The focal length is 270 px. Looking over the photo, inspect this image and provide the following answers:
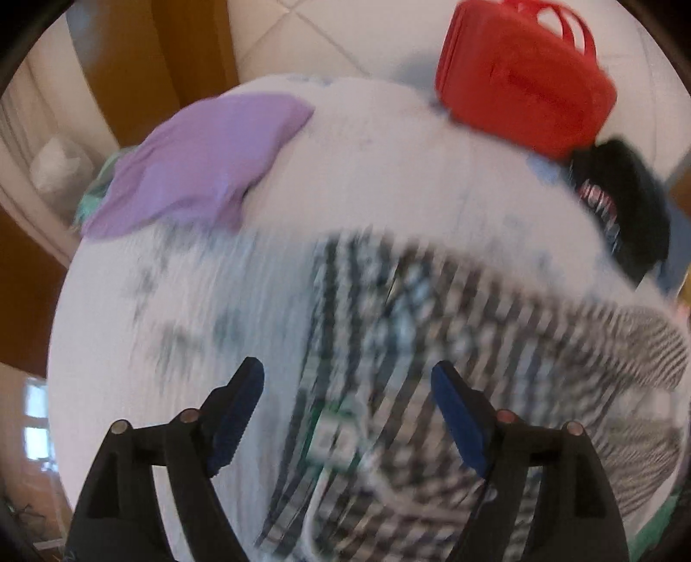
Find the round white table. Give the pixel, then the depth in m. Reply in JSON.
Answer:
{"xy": [367, 164], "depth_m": 0.280}

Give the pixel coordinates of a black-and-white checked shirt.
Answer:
(432, 346)

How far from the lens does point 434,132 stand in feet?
1.054

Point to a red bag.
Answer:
[523,74]

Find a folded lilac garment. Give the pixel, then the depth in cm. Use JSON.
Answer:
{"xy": [194, 164], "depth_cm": 23.3}

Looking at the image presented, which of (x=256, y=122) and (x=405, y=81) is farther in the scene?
(x=405, y=81)

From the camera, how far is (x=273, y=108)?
0.912 ft

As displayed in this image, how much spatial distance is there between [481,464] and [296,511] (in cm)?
16.0

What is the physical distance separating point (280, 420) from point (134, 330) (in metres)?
0.163

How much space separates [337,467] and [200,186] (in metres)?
0.276

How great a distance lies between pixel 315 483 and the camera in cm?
15.7

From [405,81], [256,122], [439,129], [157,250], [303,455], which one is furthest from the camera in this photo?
[405,81]

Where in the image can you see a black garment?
[622, 208]

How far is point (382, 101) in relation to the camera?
13.76 inches

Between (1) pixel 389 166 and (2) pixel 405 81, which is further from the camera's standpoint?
(2) pixel 405 81

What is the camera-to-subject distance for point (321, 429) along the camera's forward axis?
17.4 centimetres

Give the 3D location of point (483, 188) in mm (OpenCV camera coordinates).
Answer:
(173, -128, 282)

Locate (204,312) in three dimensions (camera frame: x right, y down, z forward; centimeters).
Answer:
(-11.8, 1.8, 20.3)

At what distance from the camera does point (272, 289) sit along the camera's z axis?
21.5cm

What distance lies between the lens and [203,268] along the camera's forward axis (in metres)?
0.219

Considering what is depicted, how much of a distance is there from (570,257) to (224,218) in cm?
41.1

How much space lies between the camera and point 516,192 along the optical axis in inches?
11.34
